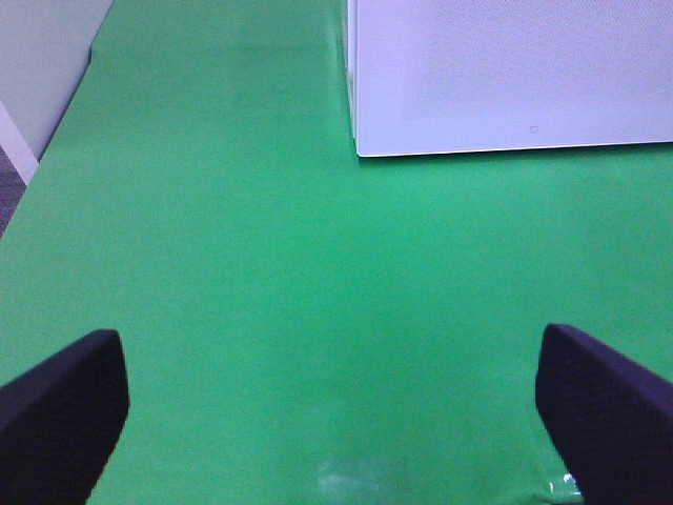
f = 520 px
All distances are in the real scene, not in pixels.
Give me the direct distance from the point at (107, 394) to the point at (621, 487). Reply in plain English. Measured in 3D, the distance from the point at (107, 394) to the point at (621, 487) is 10.1 cm.
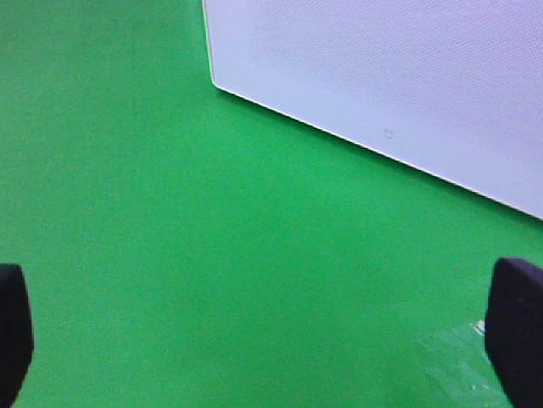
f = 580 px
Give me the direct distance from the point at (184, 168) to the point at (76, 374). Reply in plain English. Measured in 3D, the distance from the point at (184, 168) to the point at (76, 374) is 18.3 cm.
